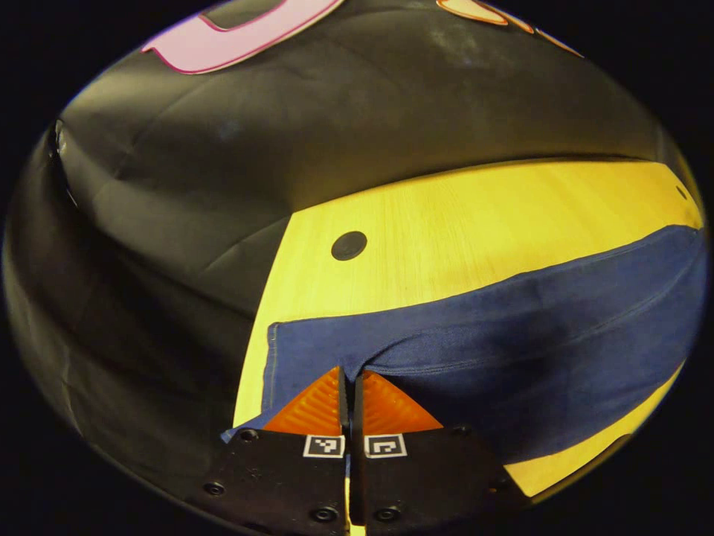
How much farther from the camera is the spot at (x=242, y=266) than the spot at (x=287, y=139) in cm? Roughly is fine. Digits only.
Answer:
20
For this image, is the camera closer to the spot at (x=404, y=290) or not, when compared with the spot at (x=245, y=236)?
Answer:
yep
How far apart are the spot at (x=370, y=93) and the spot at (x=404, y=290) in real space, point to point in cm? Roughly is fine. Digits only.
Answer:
28
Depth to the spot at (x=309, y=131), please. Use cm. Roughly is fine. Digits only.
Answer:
27
